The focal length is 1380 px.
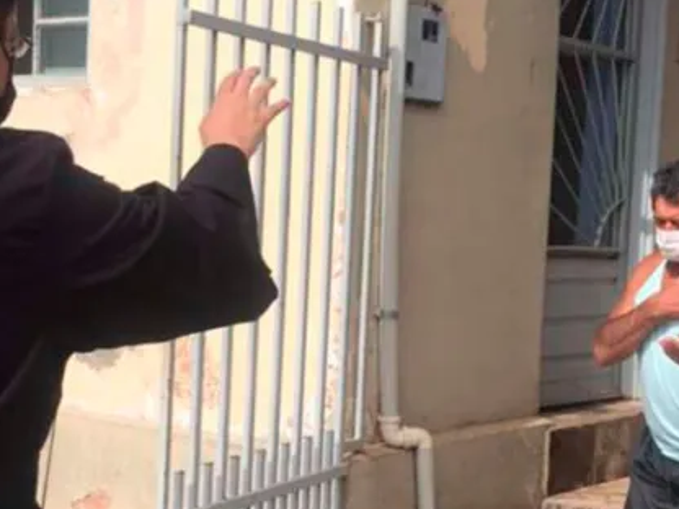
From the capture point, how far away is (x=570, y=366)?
600cm

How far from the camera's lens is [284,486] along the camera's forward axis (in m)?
4.24

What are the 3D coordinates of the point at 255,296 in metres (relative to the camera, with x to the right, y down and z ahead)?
(-0.12, 0.06, 1.97)

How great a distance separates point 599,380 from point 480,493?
131 centimetres

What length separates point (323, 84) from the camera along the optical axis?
4.54 metres

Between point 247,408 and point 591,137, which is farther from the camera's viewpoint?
point 591,137

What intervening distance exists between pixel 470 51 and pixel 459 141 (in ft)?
1.07

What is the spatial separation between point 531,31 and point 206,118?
343 cm

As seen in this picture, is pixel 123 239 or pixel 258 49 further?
pixel 258 49

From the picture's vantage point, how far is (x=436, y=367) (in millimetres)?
4943

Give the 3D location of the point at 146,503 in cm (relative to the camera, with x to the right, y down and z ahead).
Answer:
(-72, 92, 509)

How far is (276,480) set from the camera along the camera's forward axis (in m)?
4.22

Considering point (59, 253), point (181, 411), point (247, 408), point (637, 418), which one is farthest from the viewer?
point (637, 418)

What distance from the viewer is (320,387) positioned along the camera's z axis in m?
4.41

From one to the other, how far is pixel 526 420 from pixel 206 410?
4.35 feet

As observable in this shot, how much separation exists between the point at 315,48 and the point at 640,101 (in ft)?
8.19

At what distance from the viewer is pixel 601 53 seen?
240 inches

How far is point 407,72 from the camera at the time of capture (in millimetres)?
4658

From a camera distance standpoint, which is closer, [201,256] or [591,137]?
[201,256]

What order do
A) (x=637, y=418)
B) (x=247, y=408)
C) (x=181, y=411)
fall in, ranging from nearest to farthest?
(x=247, y=408)
(x=181, y=411)
(x=637, y=418)

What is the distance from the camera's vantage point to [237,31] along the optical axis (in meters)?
3.89

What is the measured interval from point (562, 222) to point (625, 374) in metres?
0.79

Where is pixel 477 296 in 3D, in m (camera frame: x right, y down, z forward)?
(0.51, 0.15, 5.11)
